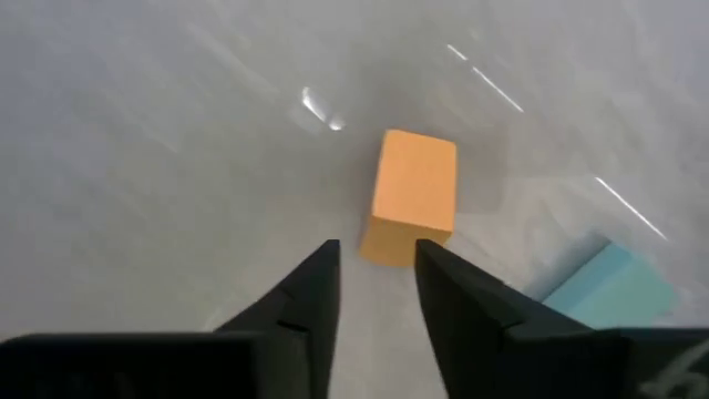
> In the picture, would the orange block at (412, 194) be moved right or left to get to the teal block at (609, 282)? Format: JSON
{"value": "right"}
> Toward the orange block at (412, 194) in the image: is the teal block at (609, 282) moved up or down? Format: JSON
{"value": "up"}
